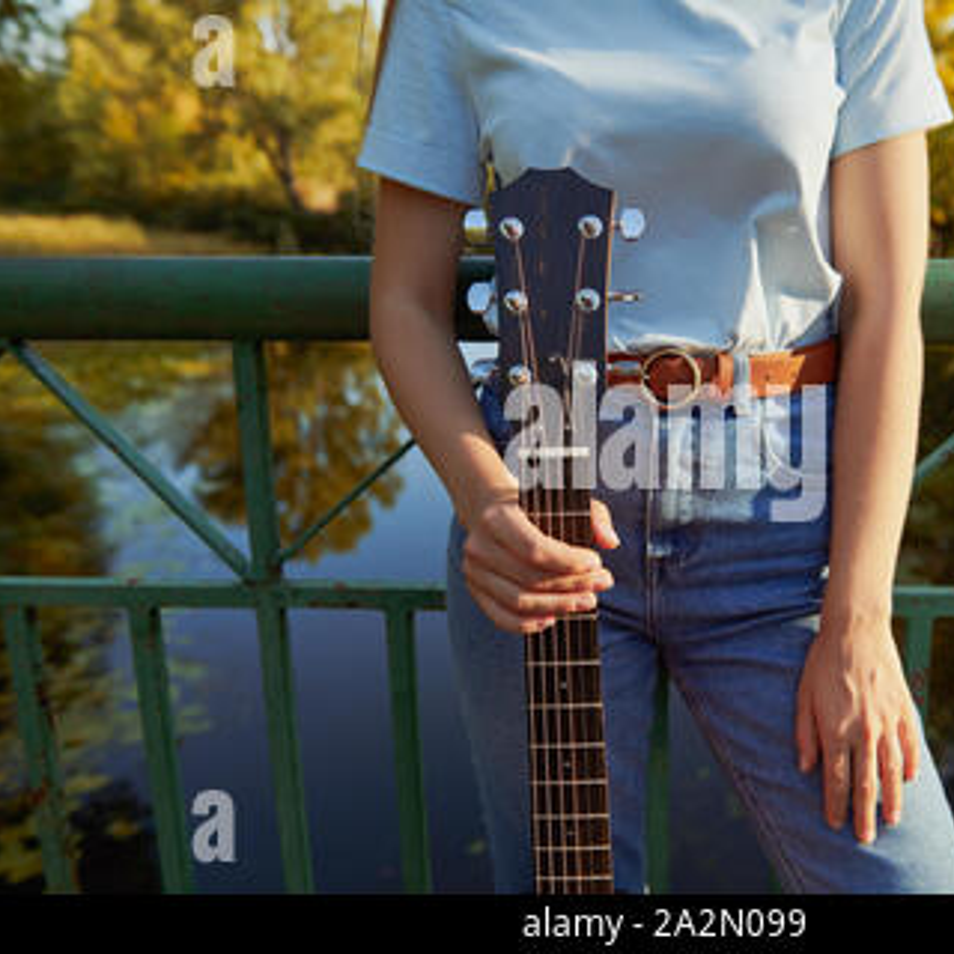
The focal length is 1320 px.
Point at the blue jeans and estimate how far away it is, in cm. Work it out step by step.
Position in the image: (711, 648)
Edge pixels: (609, 427), (800, 886)
Apparent size = sqrt((800 - 609)**2 + (886 - 427)**2) = 497 px
Actual size ~ 32.2 cm
Distance = focal length * actual size / apparent size = 1320 * 32.2 / 497 = 85.5 cm
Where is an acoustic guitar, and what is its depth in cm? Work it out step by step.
Position in the image: (556, 484)
Edge pixels: (544, 174), (573, 889)
Apparent size = sqrt((573 - 544)**2 + (889 - 174)**2) = 716 px
Actual size ~ 44.3 cm
Distance = focal length * actual size / apparent size = 1320 * 44.3 / 716 = 81.7 cm
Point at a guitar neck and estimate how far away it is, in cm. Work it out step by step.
Position in the image: (567, 728)
Edge pixels: (558, 490), (573, 892)
Apparent size = sqrt((573 - 558)**2 + (892 - 490)**2) = 402 px
Actual size ~ 26.4 cm
Distance = focal length * actual size / apparent size = 1320 * 26.4 / 402 = 86.7 cm
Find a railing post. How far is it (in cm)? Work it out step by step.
Position in the image: (269, 609)
Edge pixels: (245, 341), (299, 889)
Apparent size = sqrt((299 - 245)**2 + (889 - 341)**2) = 551 px
Actual size ~ 45.3 cm
Distance = focal length * actual size / apparent size = 1320 * 45.3 / 551 = 108.5 cm
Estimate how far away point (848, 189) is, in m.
0.830
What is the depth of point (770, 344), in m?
0.841
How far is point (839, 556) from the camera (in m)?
0.835
